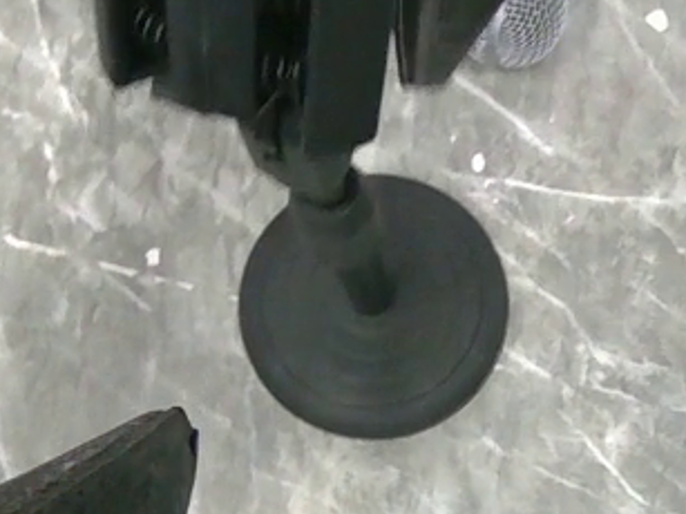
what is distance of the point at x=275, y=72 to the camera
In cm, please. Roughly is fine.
Approximately 18 cm.
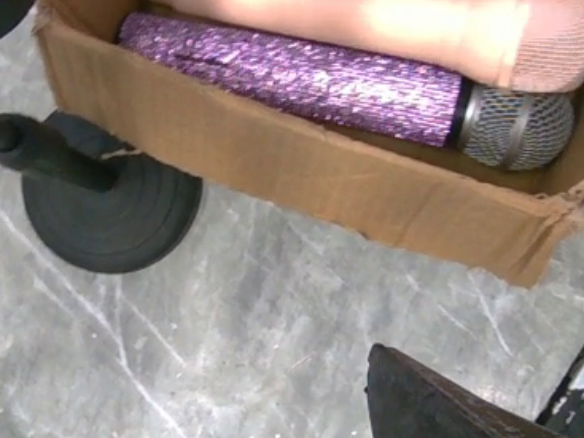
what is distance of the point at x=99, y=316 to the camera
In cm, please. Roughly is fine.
Approximately 41 cm.
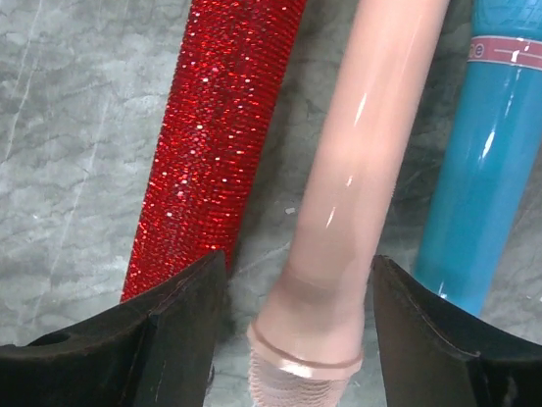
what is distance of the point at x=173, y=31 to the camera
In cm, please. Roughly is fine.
Approximately 18 cm.
